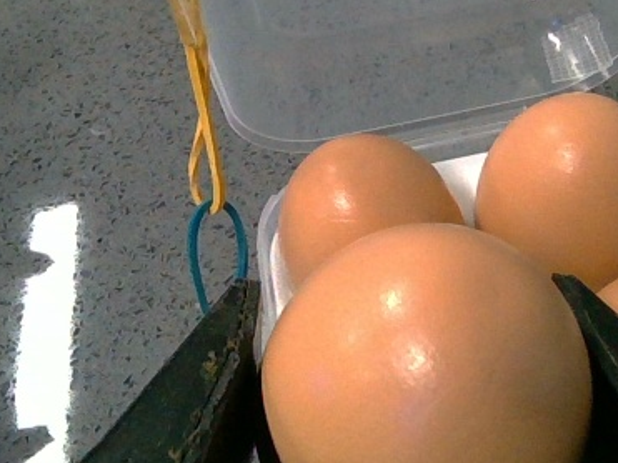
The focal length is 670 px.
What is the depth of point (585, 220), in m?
0.13
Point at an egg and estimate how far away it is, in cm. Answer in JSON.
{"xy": [425, 368], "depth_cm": 7.0}
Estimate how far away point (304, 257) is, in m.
0.13
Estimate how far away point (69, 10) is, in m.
0.32
